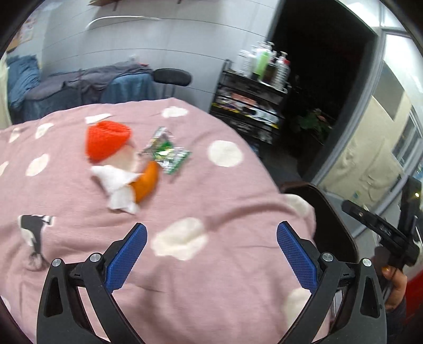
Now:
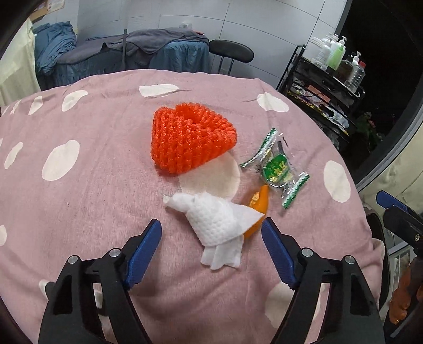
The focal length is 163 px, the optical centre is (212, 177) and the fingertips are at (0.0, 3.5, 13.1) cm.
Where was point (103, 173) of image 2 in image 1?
[61, 167]
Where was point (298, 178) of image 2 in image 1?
[178, 154]
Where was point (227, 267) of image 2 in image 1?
[126, 213]
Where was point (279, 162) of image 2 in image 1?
[164, 147]
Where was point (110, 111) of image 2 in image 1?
[67, 134]
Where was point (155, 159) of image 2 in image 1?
[86, 153]
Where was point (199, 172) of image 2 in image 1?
[111, 159]
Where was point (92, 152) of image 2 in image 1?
[56, 158]
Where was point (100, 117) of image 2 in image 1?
[61, 139]
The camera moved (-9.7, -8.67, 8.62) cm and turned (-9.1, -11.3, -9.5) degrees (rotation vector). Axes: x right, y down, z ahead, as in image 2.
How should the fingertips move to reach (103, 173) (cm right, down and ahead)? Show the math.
Same point in image 1: (61, 167)
Lens distortion: too large to triangulate
Depth by eye ≈ 14.1 cm
Right of the camera ≈ -11.2 cm
Down from the camera ≈ -0.4 cm
From the fingertips = (right, down, depth) − fingertips = (-11.2, -0.4, 14.1) − (0.0, 3.5, 13.1) = (-11.2, -3.9, 1.0) cm
Between the fingers? no
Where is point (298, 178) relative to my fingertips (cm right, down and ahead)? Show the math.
Same point in image 1: (178, 154)
Lens distortion: too large to triangulate
Depth by eye ≈ 18.4 cm
Right of the camera ≈ 10.8 cm
Down from the camera ≈ 0.1 cm
From the fingertips = (right, down, depth) − fingertips = (10.8, 0.1, 18.4) − (0.0, 3.5, 13.1) = (10.8, -3.4, 5.3) cm
Between the fingers? no
